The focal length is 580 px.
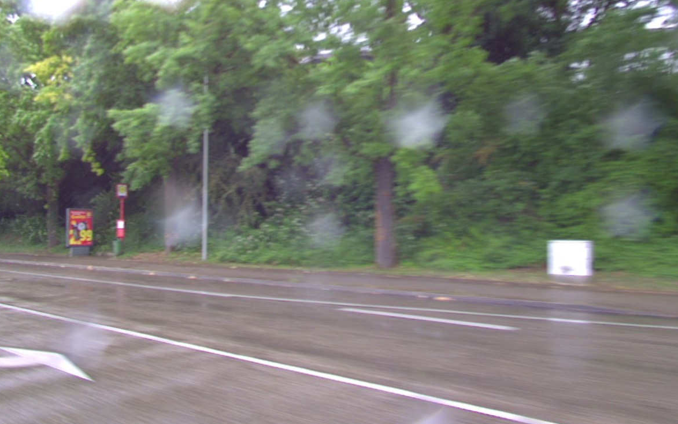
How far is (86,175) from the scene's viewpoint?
33.5 metres

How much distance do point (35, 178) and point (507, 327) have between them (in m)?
25.7

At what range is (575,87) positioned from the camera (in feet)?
56.3

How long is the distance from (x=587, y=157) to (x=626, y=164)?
107cm

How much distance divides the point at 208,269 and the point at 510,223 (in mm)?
10143

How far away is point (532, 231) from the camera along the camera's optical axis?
655 inches

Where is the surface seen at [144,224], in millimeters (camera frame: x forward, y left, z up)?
(29914, 10244, -661)

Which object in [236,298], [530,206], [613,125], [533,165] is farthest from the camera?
[533,165]

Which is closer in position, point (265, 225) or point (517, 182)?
point (517, 182)

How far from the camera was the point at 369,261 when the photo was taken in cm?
1823

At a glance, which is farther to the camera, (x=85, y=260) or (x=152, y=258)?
(x=85, y=260)

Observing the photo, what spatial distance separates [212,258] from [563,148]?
42.9 feet

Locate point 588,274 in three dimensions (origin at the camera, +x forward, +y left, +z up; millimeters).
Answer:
(13222, -5624, -1376)

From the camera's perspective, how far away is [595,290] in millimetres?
12896

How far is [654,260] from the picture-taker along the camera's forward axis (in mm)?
14427

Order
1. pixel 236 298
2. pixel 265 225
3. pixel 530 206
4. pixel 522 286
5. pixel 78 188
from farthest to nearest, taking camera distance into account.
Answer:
pixel 78 188, pixel 265 225, pixel 530 206, pixel 522 286, pixel 236 298

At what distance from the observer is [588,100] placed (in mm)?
16906

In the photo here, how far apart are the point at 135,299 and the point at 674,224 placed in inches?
526

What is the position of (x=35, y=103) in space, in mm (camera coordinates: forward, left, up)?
(24998, 13379, 4622)

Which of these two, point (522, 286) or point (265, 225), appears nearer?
point (522, 286)

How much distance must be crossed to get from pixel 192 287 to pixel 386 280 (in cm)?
504

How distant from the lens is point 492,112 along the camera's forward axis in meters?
19.1

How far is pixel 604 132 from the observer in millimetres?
16293
